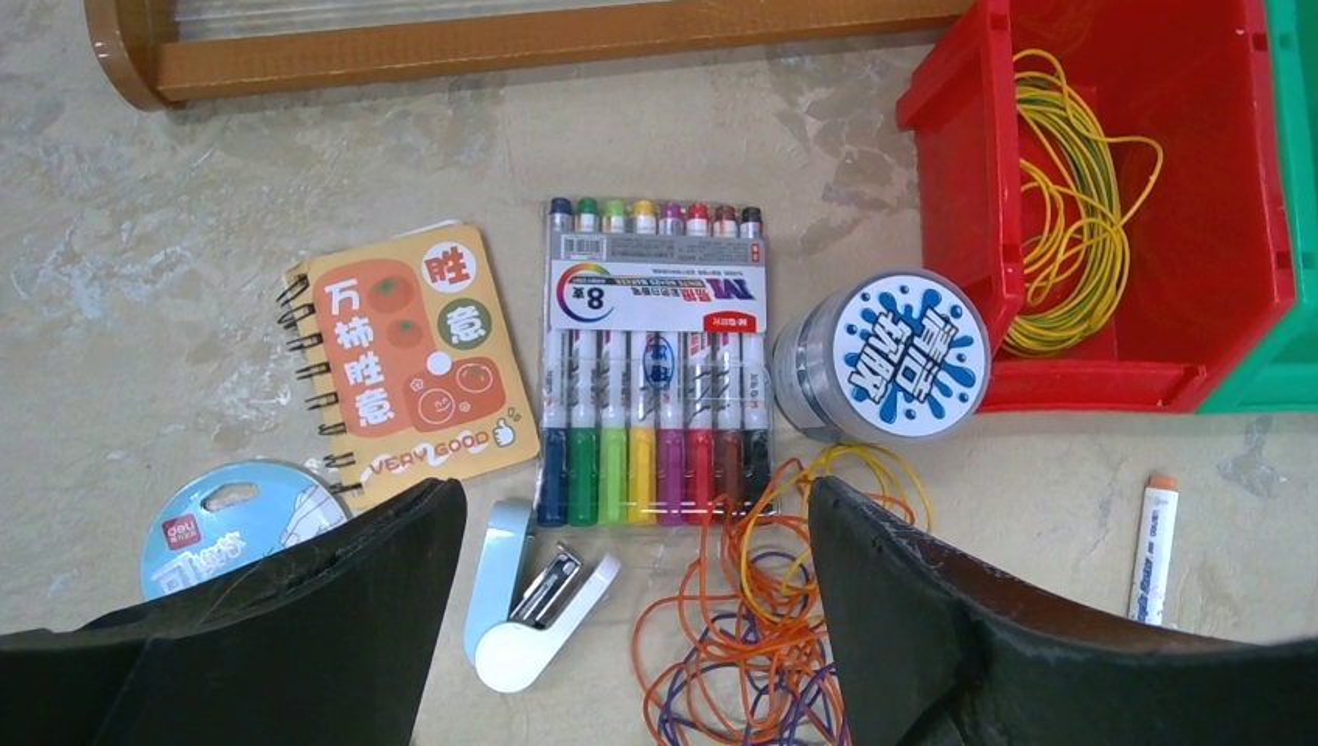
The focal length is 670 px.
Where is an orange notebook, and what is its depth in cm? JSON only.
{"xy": [395, 322], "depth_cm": 27.4}
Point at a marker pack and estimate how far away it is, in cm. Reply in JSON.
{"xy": [656, 415], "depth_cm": 28.3}
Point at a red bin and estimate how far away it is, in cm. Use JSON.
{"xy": [1164, 61], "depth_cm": 28.9}
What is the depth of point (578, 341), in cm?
28.2
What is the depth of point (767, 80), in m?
0.317
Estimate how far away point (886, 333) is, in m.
0.239
